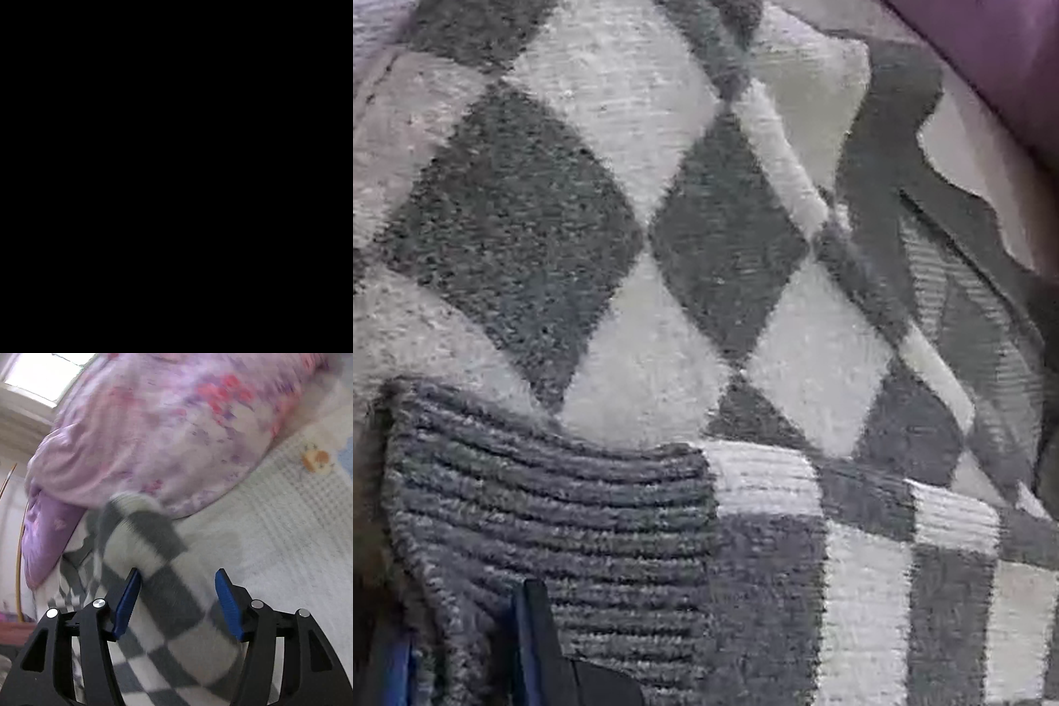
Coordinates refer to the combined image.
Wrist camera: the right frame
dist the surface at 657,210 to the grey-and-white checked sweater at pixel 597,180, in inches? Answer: 0.7 in
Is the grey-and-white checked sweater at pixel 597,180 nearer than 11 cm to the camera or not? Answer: no
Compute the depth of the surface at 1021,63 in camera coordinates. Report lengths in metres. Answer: 0.388 m
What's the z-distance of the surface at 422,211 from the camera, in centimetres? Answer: 12.5 cm
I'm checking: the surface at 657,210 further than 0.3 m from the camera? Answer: no
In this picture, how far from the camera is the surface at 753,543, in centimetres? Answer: 15.6 cm
